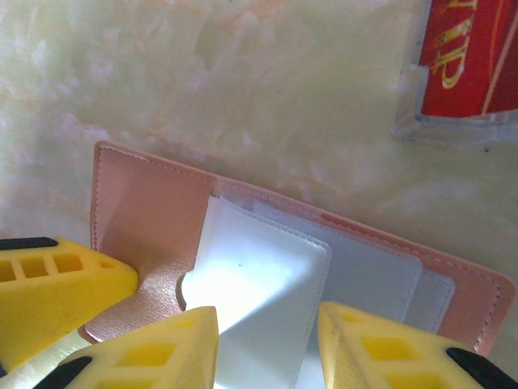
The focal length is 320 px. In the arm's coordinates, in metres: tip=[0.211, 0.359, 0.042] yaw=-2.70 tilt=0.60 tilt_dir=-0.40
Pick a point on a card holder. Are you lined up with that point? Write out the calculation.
Card holder: at (150, 198)
Spot straight below the gripper: (288, 299)
Offset right in the picture ~ -0.068 m
Offset up in the picture ~ 0.037 m
Picture right, in the arm's axes = (cos(yaw), sin(yaw)) = (cos(-2.70), sin(-2.70)) = (-0.904, -0.427)
Picture up, in the arm's axes = (-sin(yaw), cos(yaw)) = (0.427, -0.904)
Move = offset right * picture right + offset up * picture up = -0.068 * (-0.904, -0.427) + 0.037 * (0.427, -0.904) = (0.077, -0.004) m
Goal = tip + move = (0.211, 0.359) + (0.077, -0.004) = (0.288, 0.355) m
Distance to move = sqrt(0.077**2 + (-0.004)**2) = 0.077 m
Lined up (within 0.02 m)? 0.077 >= 0.02, so no
